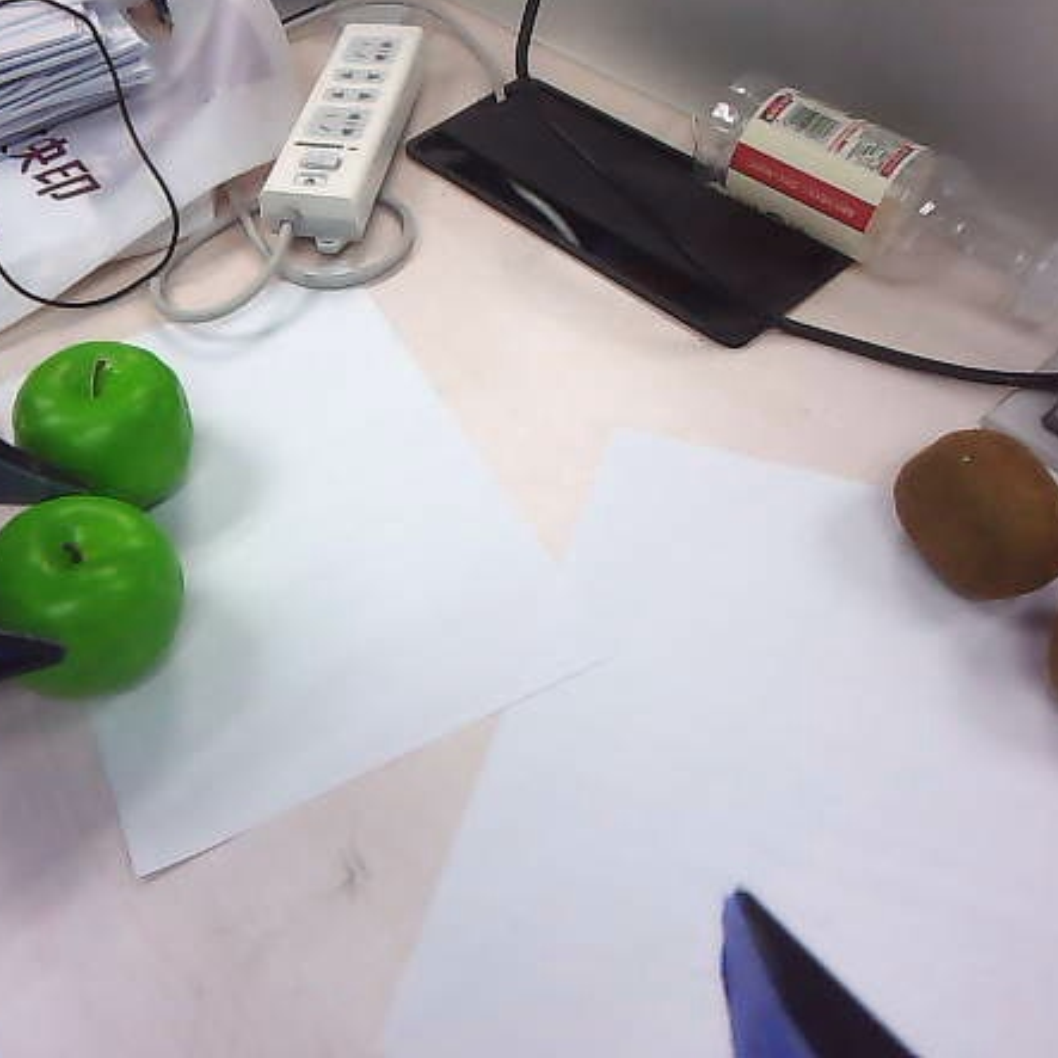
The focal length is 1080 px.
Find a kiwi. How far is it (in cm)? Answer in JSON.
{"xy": [982, 507], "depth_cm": 43.1}
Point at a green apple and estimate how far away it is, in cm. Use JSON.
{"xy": [80, 574], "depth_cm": 42.0}
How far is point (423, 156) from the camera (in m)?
0.682
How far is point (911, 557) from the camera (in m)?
0.473
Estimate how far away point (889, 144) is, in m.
0.551
